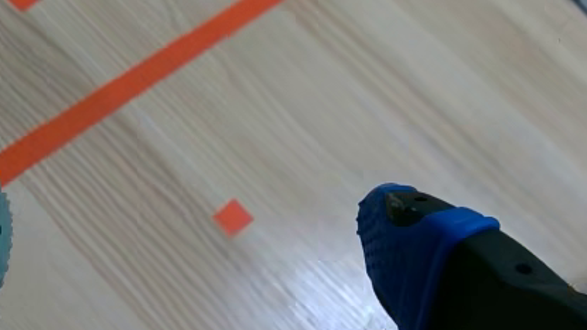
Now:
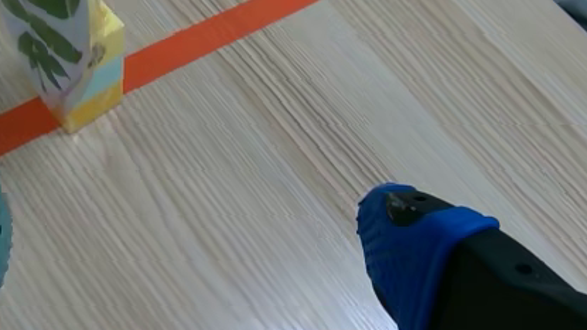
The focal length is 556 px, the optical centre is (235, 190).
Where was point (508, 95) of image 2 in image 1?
[477, 19]
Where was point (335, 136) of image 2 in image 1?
[370, 53]
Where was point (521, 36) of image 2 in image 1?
out of view
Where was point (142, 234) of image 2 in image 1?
[262, 121]
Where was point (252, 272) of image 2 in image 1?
[334, 139]
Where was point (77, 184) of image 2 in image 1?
[214, 94]
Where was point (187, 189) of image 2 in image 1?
[283, 92]
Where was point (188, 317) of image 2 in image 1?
[301, 168]
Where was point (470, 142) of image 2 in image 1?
[456, 51]
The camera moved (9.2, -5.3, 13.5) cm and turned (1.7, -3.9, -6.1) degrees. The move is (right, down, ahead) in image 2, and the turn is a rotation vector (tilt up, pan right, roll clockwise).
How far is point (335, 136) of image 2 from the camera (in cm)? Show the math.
Same point in image 1: (370, 53)
Lens distortion: small
Corrected for the turn = (370, 53) rotated by (-1.7, 3.9, 6.1) degrees = (423, 85)
Shift in x = 423 − 335 = 88 px
Pixels from centre = 423 − 235 = 188 px
Depth = (focal length × move right − pixels from centre × move ahead) ÷ shift = (556 × 9.2 − 188 × 13.5) ÷ 88 = (5115.2 − 2538) ÷ 88 = 2577.2 ÷ 88 = 29.3 cm
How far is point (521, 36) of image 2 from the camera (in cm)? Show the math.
Same point in image 1: out of view, so can't triangulate
Depth by eye ≈ 35.4 cm
